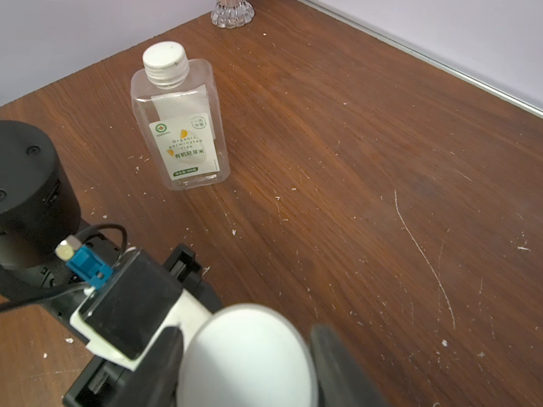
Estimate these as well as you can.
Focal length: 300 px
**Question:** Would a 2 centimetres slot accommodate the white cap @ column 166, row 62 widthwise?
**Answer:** No

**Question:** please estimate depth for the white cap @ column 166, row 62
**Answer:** Estimated at 10.8 inches.

